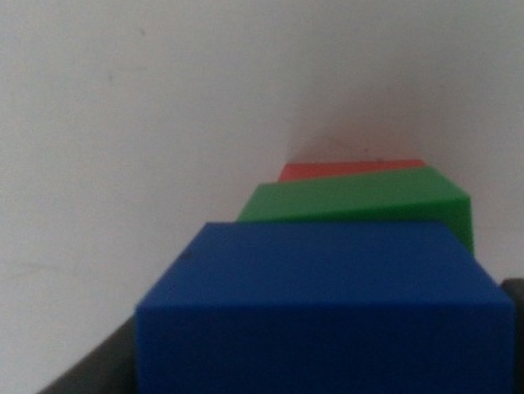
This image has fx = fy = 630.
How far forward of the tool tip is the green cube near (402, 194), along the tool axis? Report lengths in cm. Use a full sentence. The fingertips would draw even with the green cube near (402, 194) after a forward move of 4.0 centimeters.
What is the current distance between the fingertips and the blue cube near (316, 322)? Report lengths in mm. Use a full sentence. The blue cube near (316, 322) is located 31 millimeters from the end effector's fingertips.
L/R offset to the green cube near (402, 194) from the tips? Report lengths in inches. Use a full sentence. The lateral offset of the green cube near (402, 194) from the gripper fingertips is 0.5 inches to the right.
